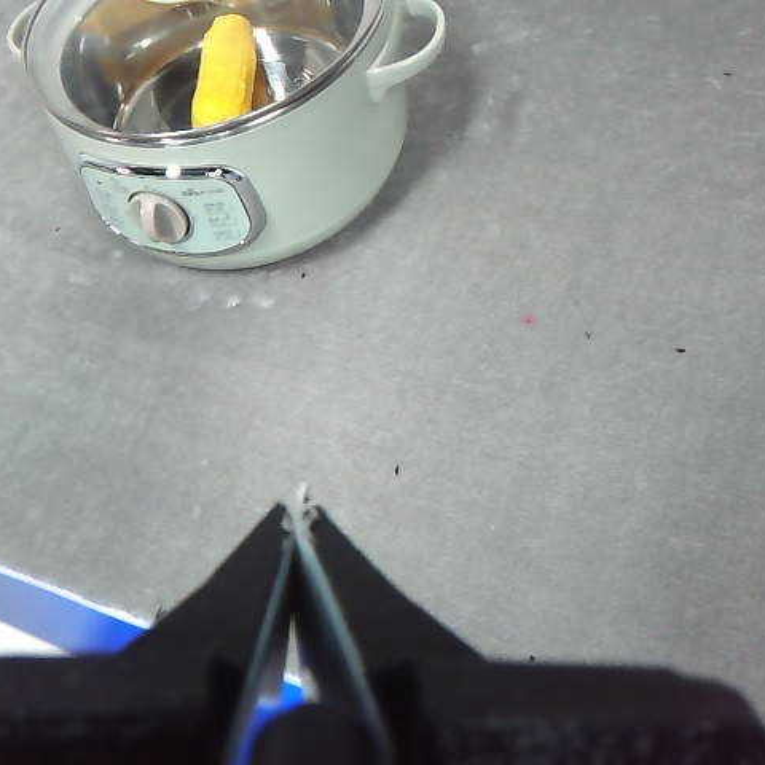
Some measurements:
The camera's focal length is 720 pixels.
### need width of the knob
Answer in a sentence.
The knob has a width of 1.5 inches.

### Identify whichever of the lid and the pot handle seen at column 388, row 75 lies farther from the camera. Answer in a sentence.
Between the lid and the pot handle seen at column 388, row 75, the greater distance from the camera belongs to the lid.

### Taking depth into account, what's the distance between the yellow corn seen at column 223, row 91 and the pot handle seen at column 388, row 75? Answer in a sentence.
The 3D distance between the yellow corn seen at column 223, row 91 and the pot handle seen at column 388, row 75 comes to 5.4 inches.

